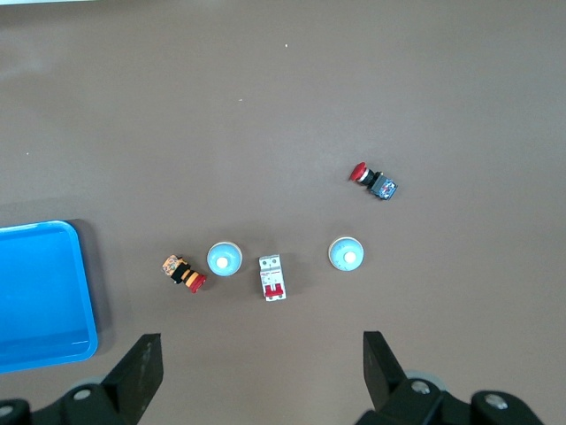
(1) In the actual world, pixel (80, 23) is how far from pixel (317, 405)?
a: 8.2 cm
b: 17.8 cm
c: 84.5 cm
d: 38.8 cm
Solution: c: 84.5 cm
(2) So how far away from us is pixel (317, 405) in this picture?
a: 104.4 cm
b: 67.2 cm
Solution: b: 67.2 cm
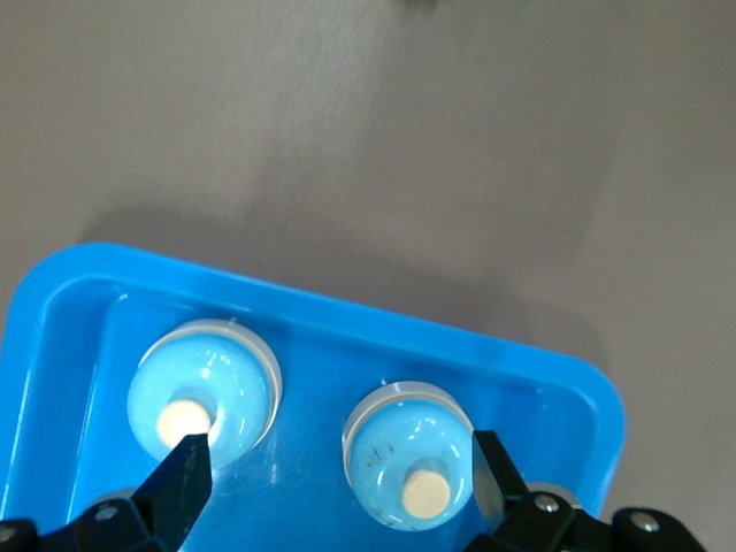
(3) In the actual world, pixel (156, 393) is how far from pixel (510, 305)?
a: 5.0 cm
b: 16.4 cm
c: 9.1 cm
d: 29.6 cm
Solution: b: 16.4 cm
(4) So how far away from us is pixel (589, 462) in this picture?
a: 20.4 cm
b: 44.6 cm
Solution: a: 20.4 cm
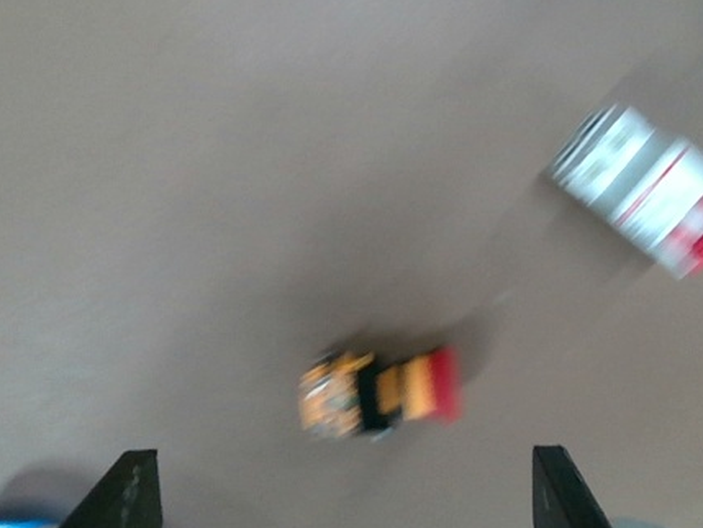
(5) In the actual world, pixel (628, 312) is how far from pixel (222, 0)?
a: 37.3 cm
b: 26.2 cm
Solution: b: 26.2 cm
(6) So how far away from us is pixel (507, 82) in this picture?
a: 101.6 cm
b: 55.1 cm
c: 187.3 cm
d: 29.9 cm
Solution: d: 29.9 cm
